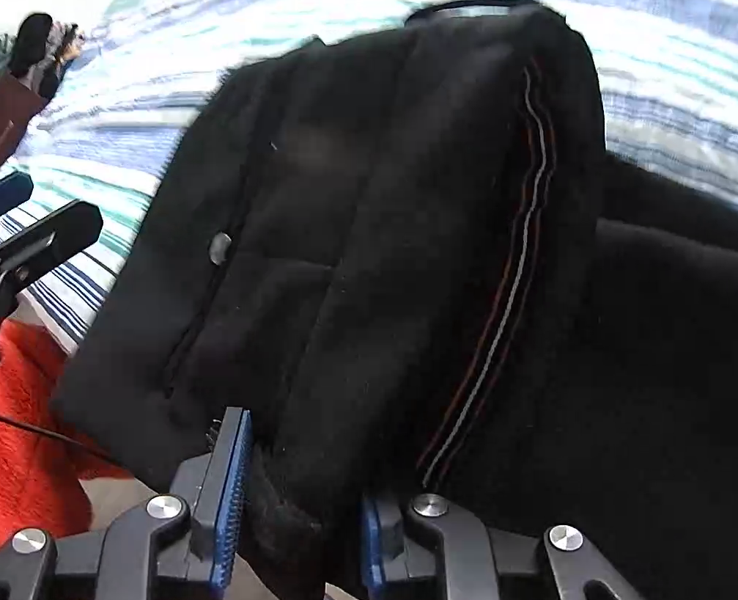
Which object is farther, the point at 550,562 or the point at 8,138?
the point at 8,138

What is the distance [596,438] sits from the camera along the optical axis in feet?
0.360

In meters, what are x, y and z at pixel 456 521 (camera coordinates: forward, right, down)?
(0.075, 0.017, 0.040)

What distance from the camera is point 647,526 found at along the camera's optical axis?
0.314ft

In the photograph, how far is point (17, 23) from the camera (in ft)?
3.786

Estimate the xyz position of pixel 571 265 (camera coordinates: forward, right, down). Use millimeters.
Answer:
(105, 51, -8)

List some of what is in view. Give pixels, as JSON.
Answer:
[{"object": "red towel", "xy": [15, 488]}, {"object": "pants", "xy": [360, 240]}]

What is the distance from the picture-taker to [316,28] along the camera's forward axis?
0.922 ft

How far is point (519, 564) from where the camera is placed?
67 millimetres

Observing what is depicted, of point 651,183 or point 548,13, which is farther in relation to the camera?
point 651,183

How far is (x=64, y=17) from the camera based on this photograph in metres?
1.316

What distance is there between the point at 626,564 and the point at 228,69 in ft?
1.219

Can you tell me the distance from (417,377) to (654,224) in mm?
97

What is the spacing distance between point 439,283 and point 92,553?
8.6 cm

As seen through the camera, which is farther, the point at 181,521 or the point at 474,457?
the point at 474,457

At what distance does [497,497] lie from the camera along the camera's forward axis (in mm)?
115

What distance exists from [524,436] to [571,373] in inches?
0.89

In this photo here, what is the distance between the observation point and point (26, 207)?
1.255ft
